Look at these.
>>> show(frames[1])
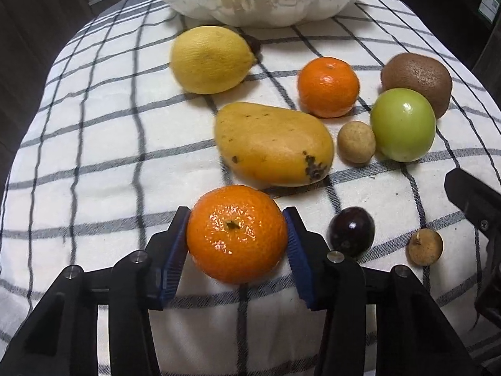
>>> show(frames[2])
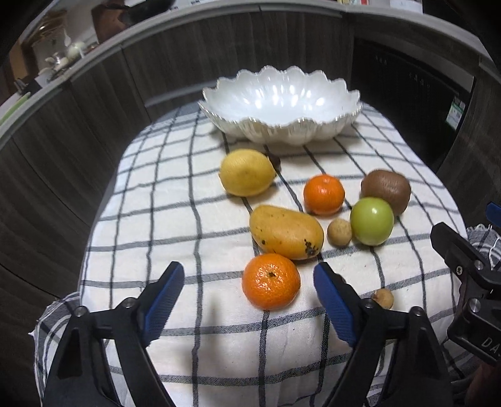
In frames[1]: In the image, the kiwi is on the right.
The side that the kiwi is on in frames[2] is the right.
